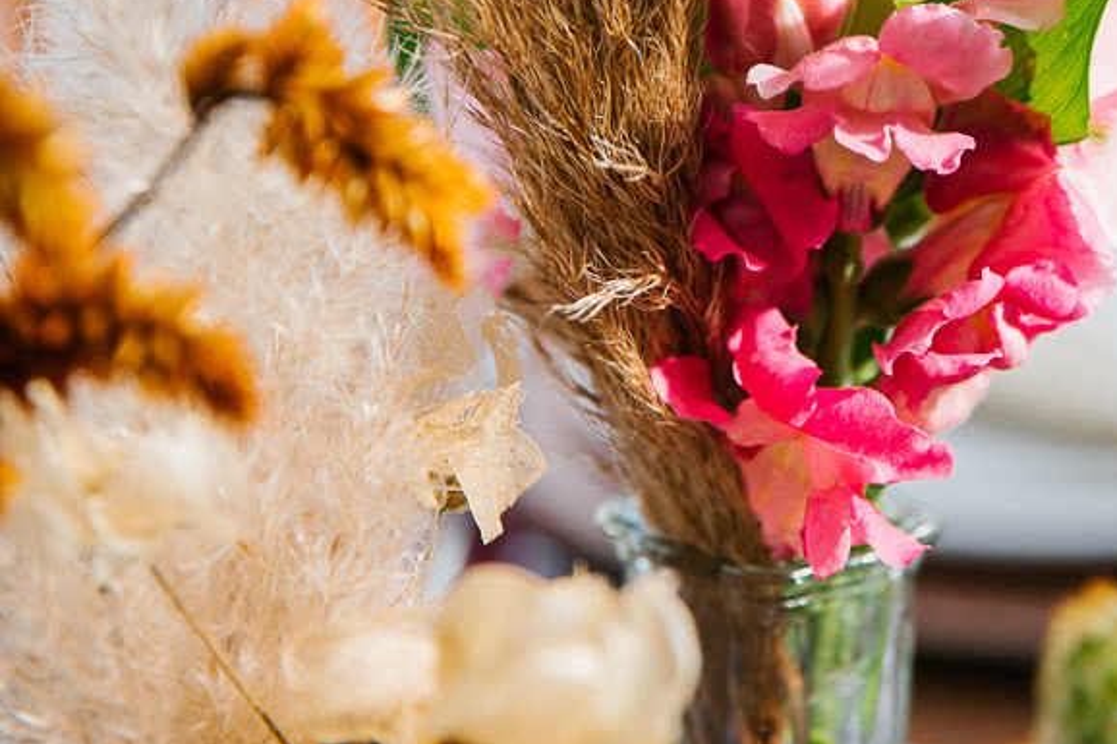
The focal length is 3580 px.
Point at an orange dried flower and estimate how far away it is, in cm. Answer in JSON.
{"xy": [344, 130], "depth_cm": 54.5}
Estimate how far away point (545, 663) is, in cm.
51.0
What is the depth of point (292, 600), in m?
0.574
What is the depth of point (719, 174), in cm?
60.2
